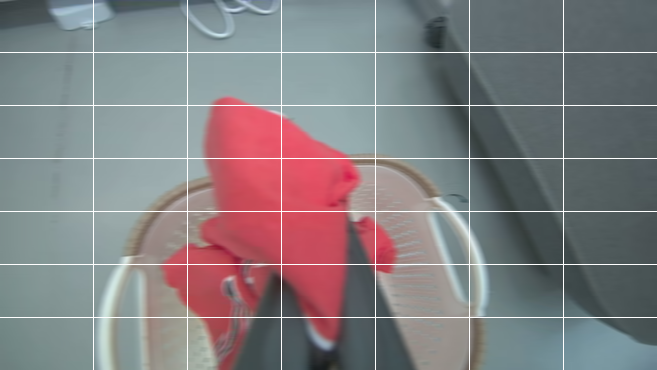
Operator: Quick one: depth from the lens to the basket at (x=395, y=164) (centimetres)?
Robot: 26.2 cm
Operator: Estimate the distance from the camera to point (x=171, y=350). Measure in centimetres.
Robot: 21.7 cm
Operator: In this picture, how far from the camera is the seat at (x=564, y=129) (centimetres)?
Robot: 28.7 cm
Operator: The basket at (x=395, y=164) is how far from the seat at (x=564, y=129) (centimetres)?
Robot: 21.7 cm
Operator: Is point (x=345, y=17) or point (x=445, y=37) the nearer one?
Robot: point (x=445, y=37)
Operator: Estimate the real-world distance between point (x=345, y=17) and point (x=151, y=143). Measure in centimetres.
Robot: 47.3 cm
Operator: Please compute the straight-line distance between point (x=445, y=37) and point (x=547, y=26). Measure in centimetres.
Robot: 18.4 cm
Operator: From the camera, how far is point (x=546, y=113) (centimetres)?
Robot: 30.4 cm
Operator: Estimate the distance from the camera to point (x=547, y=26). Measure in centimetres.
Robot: 28.4 cm
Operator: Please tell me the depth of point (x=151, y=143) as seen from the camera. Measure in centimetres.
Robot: 38.6 cm
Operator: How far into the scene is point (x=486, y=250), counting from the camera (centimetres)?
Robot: 41.0 cm
